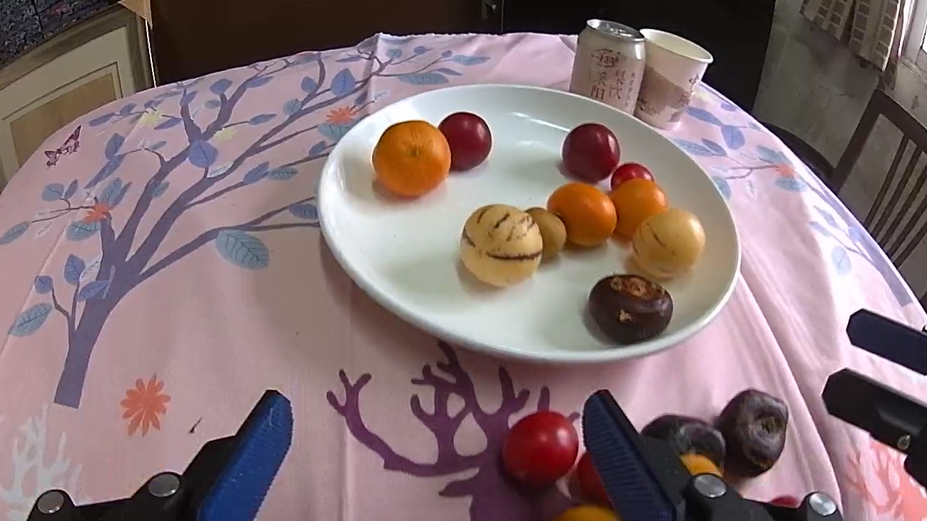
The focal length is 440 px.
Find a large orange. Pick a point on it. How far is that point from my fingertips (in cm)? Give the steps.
Where the fingertips would meet: pixel (435, 397), depth ≈ 13.1 cm
Large orange: pixel (411, 157), depth ≈ 25.6 cm
Forward = object depth − fingertip depth = 25.6 − 13.1 = 12.5 cm
Right of the fingertips ≈ -1.5 cm
Down from the fingertips ≈ -11.1 cm
Straight-line distance = √(forward² + right² + down²) = √(12.5² + (-1.5)² + (-11.1)²) = 16.8 cm
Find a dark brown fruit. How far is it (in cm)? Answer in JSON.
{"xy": [629, 308], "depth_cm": 18.5}
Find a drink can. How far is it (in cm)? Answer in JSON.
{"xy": [606, 65], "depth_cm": 31.6}
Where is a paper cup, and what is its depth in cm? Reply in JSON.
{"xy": [674, 77], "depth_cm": 32.0}
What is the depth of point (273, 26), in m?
0.873
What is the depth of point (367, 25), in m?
0.932
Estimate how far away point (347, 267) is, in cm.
19.5
